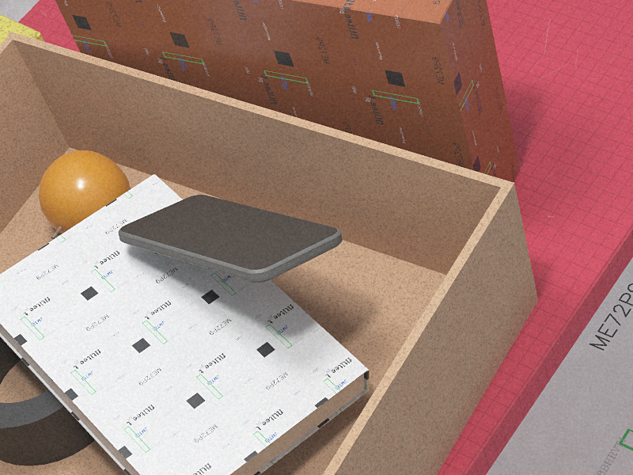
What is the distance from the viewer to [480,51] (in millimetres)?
977

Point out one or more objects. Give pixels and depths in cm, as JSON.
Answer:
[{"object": "phone", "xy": [231, 237], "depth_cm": 96.6}]

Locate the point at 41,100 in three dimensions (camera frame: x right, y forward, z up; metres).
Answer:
(-0.202, 1.160, 0.101)

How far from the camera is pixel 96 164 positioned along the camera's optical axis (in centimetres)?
110.0

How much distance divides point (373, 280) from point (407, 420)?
0.177 m

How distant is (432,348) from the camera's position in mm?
899

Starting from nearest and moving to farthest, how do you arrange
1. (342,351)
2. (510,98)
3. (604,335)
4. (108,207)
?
(342,351) → (108,207) → (510,98) → (604,335)

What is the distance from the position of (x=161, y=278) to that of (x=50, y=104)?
0.705ft

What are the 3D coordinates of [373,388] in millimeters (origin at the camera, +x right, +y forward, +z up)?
(36, 1006, -96)

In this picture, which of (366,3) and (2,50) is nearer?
(366,3)

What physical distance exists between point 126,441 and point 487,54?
1.071 ft

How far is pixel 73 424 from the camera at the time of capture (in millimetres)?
1008

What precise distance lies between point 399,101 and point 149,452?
0.870ft

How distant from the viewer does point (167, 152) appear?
3.687 ft

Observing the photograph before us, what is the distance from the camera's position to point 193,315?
997mm

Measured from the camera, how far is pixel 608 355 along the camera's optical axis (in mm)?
1869

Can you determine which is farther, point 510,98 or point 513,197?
point 510,98

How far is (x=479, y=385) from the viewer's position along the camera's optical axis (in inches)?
38.46
